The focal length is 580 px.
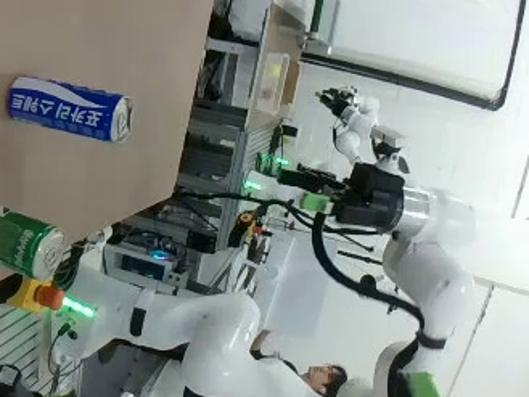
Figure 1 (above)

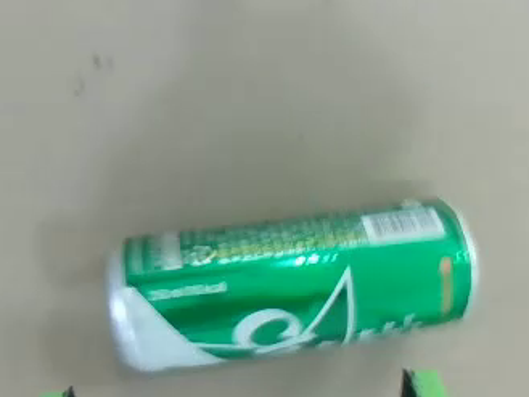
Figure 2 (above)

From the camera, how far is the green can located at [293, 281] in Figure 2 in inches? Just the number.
7.8
